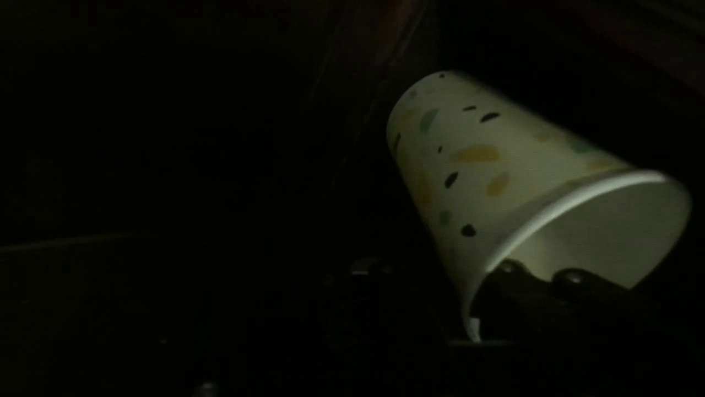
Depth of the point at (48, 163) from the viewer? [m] 0.154 m
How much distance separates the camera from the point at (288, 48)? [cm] 17.3 cm
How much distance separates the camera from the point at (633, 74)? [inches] 5.2 in
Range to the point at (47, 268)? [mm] 183 mm
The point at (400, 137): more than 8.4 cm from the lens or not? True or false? True
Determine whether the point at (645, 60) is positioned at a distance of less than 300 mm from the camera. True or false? True
